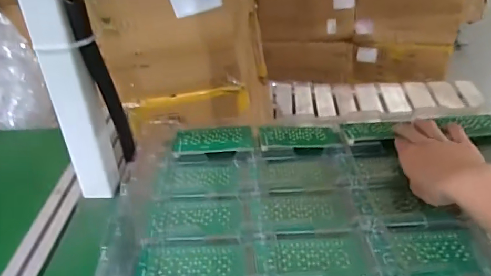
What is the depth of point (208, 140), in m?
0.595
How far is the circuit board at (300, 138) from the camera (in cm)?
60.1
